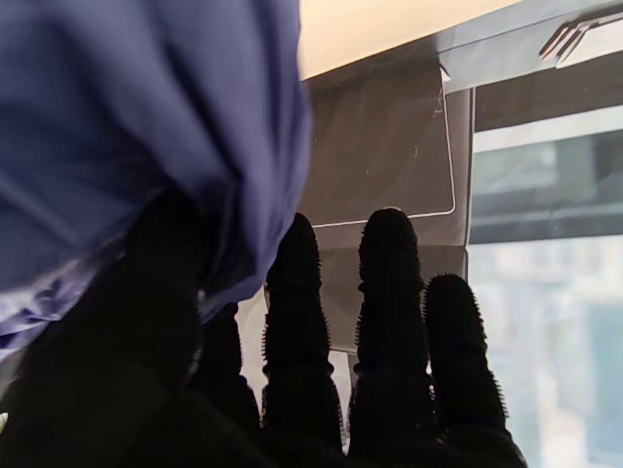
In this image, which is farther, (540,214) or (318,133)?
(318,133)

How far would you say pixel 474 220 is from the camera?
43.9 cm

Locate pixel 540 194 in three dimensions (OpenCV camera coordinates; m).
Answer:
(0.268, -0.046, 0.400)

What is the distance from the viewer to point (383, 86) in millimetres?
490

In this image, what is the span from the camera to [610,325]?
0.372m

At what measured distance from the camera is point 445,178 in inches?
17.91

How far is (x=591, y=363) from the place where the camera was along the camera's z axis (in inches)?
15.20

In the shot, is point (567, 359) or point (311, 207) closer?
point (567, 359)

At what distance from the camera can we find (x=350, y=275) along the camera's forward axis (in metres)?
0.528

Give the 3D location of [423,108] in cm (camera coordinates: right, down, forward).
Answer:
(14.8, -16.5, 46.3)

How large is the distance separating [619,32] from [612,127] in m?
0.098

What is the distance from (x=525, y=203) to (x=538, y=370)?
0.674 ft

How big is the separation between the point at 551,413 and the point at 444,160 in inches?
13.59

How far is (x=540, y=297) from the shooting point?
1.330 ft

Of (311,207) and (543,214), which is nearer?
(543,214)

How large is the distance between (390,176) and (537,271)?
0.725ft

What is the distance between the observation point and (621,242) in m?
0.364
